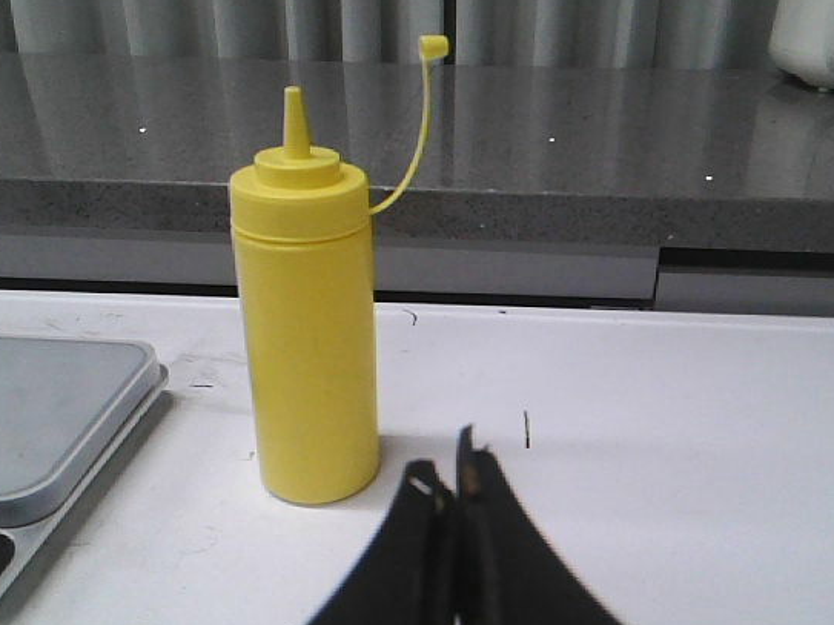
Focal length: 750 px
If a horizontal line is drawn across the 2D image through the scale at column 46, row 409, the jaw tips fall below it.
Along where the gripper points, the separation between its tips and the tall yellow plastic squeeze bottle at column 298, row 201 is 21.4 centimetres.
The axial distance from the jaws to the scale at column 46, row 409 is 25.6 centimetres.
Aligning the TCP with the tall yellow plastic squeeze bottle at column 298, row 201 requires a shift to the left.
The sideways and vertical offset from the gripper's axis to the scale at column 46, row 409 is 21.0 centimetres to the left and 11.9 centimetres down.
